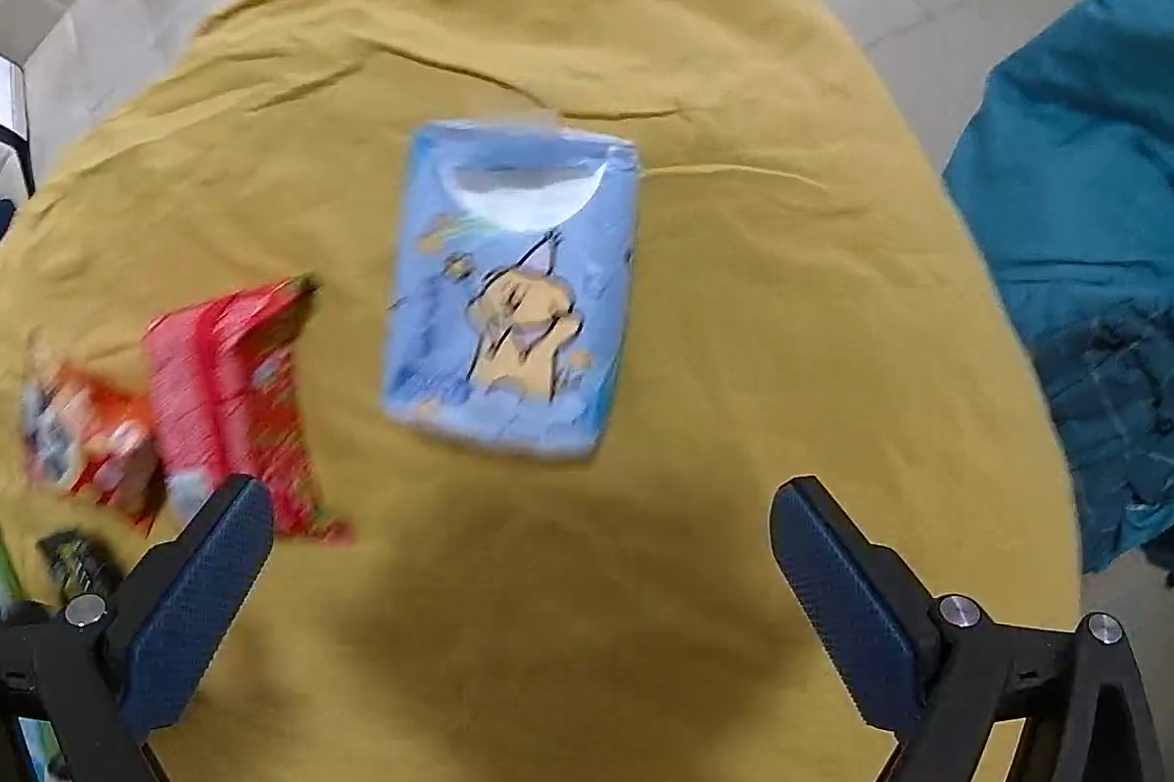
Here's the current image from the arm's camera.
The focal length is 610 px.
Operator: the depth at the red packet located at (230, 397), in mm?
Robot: Looks like 197 mm.
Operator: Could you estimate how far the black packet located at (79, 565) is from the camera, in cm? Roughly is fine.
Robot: I'd estimate 23 cm.
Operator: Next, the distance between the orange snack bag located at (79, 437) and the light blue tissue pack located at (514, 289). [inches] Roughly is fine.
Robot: Estimated: 7 in.
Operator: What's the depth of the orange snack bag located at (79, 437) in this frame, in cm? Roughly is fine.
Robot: 19 cm, roughly.
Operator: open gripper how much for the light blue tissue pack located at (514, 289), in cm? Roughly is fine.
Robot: Roughly 7 cm.
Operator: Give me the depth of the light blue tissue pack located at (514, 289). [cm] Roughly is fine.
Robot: Maybe 18 cm.
